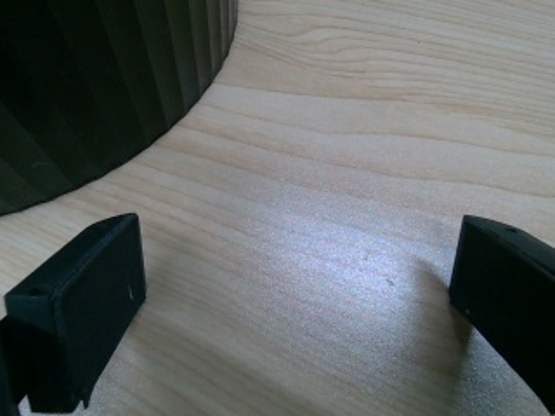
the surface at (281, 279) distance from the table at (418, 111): 8 cm.
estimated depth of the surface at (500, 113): 13 cm.
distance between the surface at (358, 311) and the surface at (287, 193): 4 cm.
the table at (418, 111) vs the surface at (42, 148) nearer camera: The surface at (42, 148).
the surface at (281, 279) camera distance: 10 cm.
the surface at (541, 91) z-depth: 14 cm.
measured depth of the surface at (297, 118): 13 cm.
